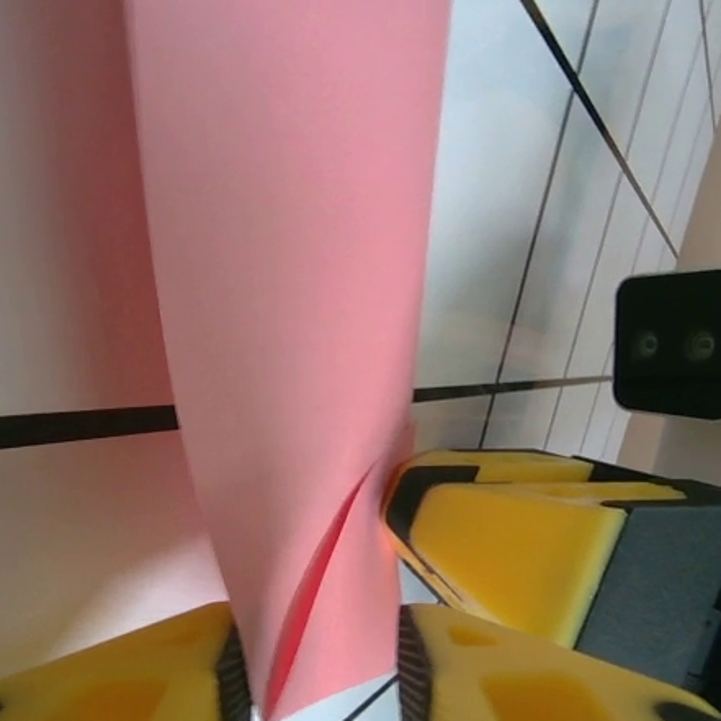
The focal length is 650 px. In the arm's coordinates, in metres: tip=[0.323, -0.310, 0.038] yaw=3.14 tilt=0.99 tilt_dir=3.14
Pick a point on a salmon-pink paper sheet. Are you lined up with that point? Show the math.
Salmon-pink paper sheet: at (290, 113)
Spot straight below the gripper: (224, 579)
Offset right in the image ~ 0.024 m
Offset up in the image ~ 0.067 m
Image right, in the arm's axes = (cos(yaw), sin(yaw)) = (cos(3.14), sin(3.14)) = (-1.000, 0.002)
Image up, in the arm's axes = (-sin(yaw), cos(yaw)) = (-0.002, -1.000)
Move = offset right * image right + offset up * image up = 0.024 * (-1.000, 0.002) + 0.067 * (-0.002, -1.000) = (-0.024, -0.067) m
Target = tip + move = (0.323, -0.310) + (-0.024, -0.067) = (0.299, -0.377) m
Distance to move = sqrt((-0.024)**2 + (-0.067)**2) = 0.071 m
Lined up (within 0.02 m)? 0.071 >= 0.02, so no
